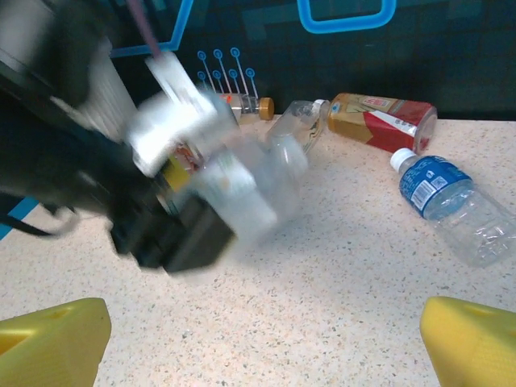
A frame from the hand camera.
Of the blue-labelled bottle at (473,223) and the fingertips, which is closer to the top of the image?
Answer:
the blue-labelled bottle at (473,223)
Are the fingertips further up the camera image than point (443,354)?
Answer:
yes
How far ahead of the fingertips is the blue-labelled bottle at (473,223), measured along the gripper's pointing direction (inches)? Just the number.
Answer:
8.1
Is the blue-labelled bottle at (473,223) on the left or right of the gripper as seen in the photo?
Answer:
right
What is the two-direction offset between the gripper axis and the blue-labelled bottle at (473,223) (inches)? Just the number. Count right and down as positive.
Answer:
(8.5, 3.6)
